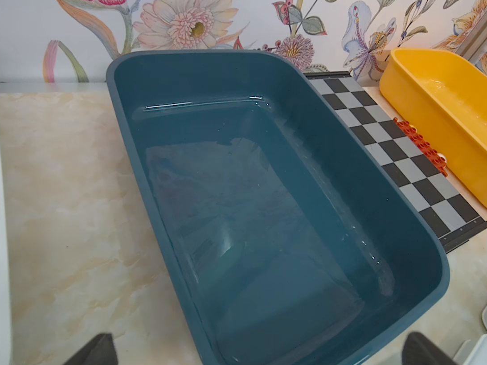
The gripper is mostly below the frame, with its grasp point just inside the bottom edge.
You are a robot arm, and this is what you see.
Operator: How deep is the dark blue bin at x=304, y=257 relative to the fingertips, in the gripper's pointing direction in inches?
Robot: Roughly 7.3 inches ahead of the tips.
Operator: L/R offset to the dark blue bin from the tips in inches?
Robot: Roughly 1.8 inches right for the dark blue bin.
